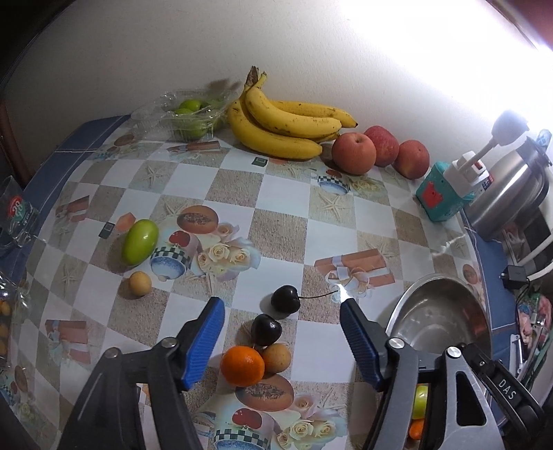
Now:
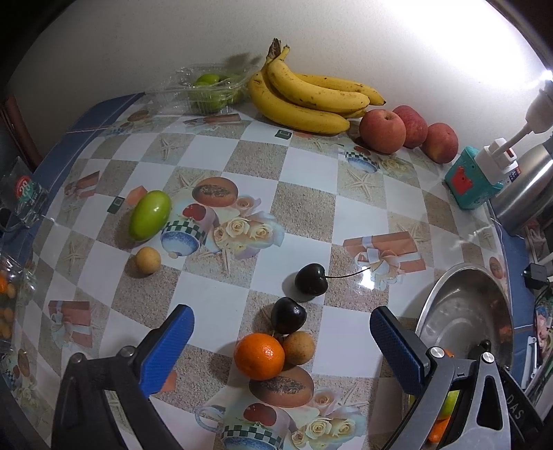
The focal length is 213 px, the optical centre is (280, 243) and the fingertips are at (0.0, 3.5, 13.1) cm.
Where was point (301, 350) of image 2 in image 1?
[278, 359]
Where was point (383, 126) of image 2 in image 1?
[353, 149]
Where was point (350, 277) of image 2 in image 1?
[321, 295]
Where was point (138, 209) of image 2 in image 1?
[129, 237]
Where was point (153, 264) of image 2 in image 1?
[145, 287]
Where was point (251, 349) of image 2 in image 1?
[234, 359]
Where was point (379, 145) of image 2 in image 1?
[350, 167]
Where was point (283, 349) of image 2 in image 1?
[262, 358]
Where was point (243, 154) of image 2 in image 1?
[222, 183]
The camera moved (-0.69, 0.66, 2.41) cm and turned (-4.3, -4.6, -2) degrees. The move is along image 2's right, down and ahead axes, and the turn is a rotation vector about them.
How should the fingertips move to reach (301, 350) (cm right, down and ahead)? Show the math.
In image 1: (278, 359)
Lens distortion: too large to triangulate
Estimated depth ~ 14.0 cm
Right of the camera ~ 1.5 cm
Down from the camera ~ 7.7 cm
Offset = (right, down, depth) - fingertips = (1.5, 7.7, 14.0) - (0.0, 3.5, 13.1) = (1.5, 4.2, 0.9) cm
Would closing now pinch that exact spot? no
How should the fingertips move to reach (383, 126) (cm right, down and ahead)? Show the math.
In image 1: (353, 149)
Lens distortion: too large to triangulate
Estimated depth ~ 23.8 cm
Right of the camera ~ 14.4 cm
Down from the camera ~ -16.3 cm
Offset = (right, down, depth) - fingertips = (14.4, -16.3, 23.8) - (0.0, 3.5, 13.1) = (14.4, -19.8, 10.7) cm
Would closing now pinch that exact spot? no
